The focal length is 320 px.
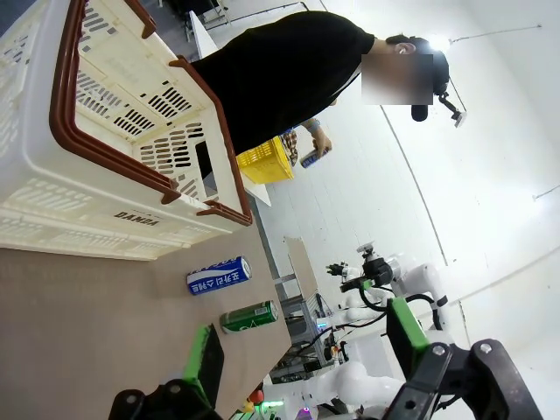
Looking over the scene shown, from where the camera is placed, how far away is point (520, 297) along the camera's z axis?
373.6 centimetres

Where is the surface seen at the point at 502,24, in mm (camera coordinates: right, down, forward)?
(3933, -3678, 3894)

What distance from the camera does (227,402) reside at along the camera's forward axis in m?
0.603

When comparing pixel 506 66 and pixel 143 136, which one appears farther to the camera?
pixel 506 66

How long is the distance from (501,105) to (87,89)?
5.513 m

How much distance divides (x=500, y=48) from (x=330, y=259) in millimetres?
4796

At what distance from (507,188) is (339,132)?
2860 millimetres

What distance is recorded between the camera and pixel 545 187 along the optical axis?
12.065ft

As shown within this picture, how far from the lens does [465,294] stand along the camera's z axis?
13.418 feet

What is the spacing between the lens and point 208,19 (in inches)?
189.52

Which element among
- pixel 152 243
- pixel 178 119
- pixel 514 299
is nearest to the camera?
pixel 152 243

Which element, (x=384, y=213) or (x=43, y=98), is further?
(x=384, y=213)

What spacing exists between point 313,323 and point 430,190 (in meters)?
2.978

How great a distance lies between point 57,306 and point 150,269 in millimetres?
224

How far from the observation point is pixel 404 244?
14.825 feet

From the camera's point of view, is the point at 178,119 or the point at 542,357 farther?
the point at 542,357

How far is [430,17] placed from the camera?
440.3 cm

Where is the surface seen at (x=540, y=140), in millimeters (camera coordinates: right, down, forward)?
(4024, -1362, 3720)

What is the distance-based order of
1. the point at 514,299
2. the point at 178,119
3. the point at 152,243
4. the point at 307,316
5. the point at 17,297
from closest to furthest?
the point at 17,297 → the point at 152,243 → the point at 178,119 → the point at 307,316 → the point at 514,299

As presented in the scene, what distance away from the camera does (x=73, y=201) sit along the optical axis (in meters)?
0.224

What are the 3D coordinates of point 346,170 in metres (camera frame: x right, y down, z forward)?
(0.972, -0.901, 4.932)

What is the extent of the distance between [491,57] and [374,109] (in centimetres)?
239.2

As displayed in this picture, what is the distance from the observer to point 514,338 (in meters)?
3.679
